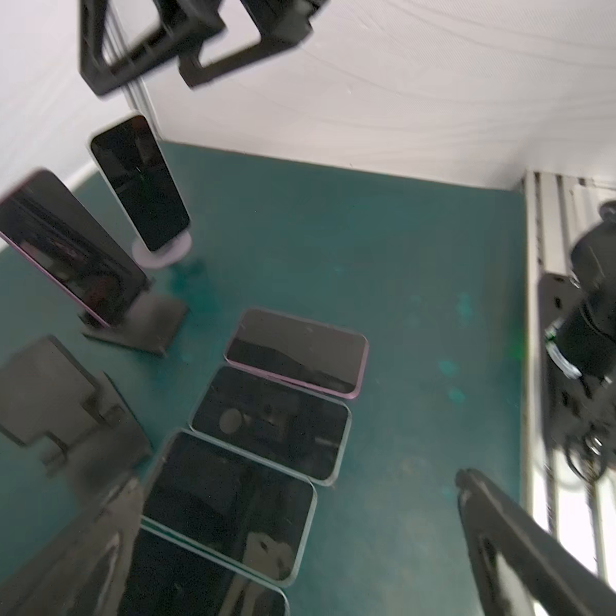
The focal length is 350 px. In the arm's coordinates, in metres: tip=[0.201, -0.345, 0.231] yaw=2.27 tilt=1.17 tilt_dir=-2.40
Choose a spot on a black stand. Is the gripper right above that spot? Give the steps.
Black stand: at (148, 326)
Where the gripper would land: (318, 567)
Offset right in the picture: about -0.192 m
Offset up in the picture: about 0.218 m
Picture right, in the arm's axes = (cos(yaw), sin(yaw)) = (cos(2.27), sin(2.27)) = (-0.644, 0.765)
Picture up, in the arm's axes = (-sin(yaw), cos(yaw)) = (-0.765, -0.644)
Move = offset right * picture right + offset up * picture up = -0.192 * (-0.644, 0.765) + 0.218 * (-0.765, -0.644) = (-0.043, -0.287) m
New position = tip + move = (0.201, -0.345) + (-0.043, -0.287) = (0.158, -0.632) m
Distance to move = sqrt((-0.043)^2 + (-0.287)^2) = 0.290 m
Lined up (within 0.02 m)? 0.290 >= 0.02, so no
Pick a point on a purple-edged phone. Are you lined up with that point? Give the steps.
Purple-edged phone: at (42, 221)
Where the gripper would land: (318, 567)
Offset right in the picture: about -0.233 m
Offset up in the picture: about 0.226 m
Picture right, in the arm's axes = (cos(yaw), sin(yaw)) = (cos(2.27), sin(2.27)) = (-0.644, 0.765)
Picture up, in the arm's axes = (-sin(yaw), cos(yaw)) = (-0.765, -0.644)
Move = offset right * picture right + offset up * picture up = -0.233 * (-0.644, 0.765) + 0.226 * (-0.765, -0.644) = (-0.023, -0.324) m
New position = tip + move = (0.201, -0.345) + (-0.023, -0.324) = (0.178, -0.669) m
Distance to move = sqrt((-0.023)^2 + (-0.324)^2) = 0.325 m
Lined up (within 0.02 m)? 0.325 >= 0.02, so no
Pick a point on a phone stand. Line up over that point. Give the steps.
Phone stand: at (42, 401)
Where the gripper would land: (318, 567)
Offset right in the picture: about -0.215 m
Offset up in the picture: about 0.097 m
Picture right, in the arm's axes = (cos(yaw), sin(yaw)) = (cos(2.27), sin(2.27)) = (-0.644, 0.765)
Picture up, in the arm's axes = (-sin(yaw), cos(yaw)) = (-0.765, -0.644)
Move = offset right * picture right + offset up * picture up = -0.215 * (-0.644, 0.765) + 0.097 * (-0.765, -0.644) = (0.064, -0.227) m
New position = tip + move = (0.201, -0.345) + (0.064, -0.227) = (0.265, -0.572) m
Distance to move = sqrt(0.064^2 + (-0.227)^2) = 0.236 m
Already lined up (within 0.02 m)? 0.236 >= 0.02, so no
